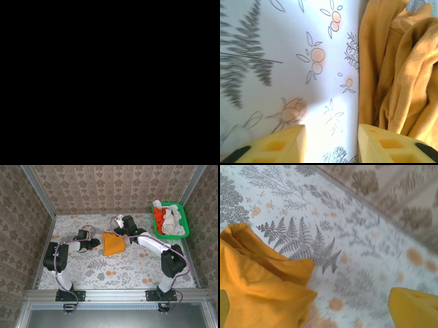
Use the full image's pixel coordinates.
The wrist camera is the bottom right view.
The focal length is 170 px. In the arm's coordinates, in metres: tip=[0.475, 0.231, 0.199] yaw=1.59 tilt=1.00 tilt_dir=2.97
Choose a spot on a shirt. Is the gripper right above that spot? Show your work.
Shirt: pixel (238, 288)
Going straight down, the gripper lands at: (279, 315)
Error right in the image ≈ -0.048 m
Error up in the image ≈ 0.031 m
Image right, in the arm's axes = (cos(yaw), sin(yaw)) = (cos(1.59), sin(1.59)) = (-0.019, 1.000)
Image up, in the arm's axes = (-sin(yaw), cos(yaw)) = (-1.000, -0.019)
Move = error right × image right + error up × image up = -0.048 × (-0.019, 1.000) + 0.031 × (-1.000, -0.019) = (-0.030, -0.049) m
Goal = tip + move = (0.475, 0.231) + (-0.030, -0.049) = (0.445, 0.182) m
Length of the move = √((-0.030)² + (-0.049)²) = 0.057 m
Lined up (within 0.02 m)? 0.057 ≥ 0.02, so no
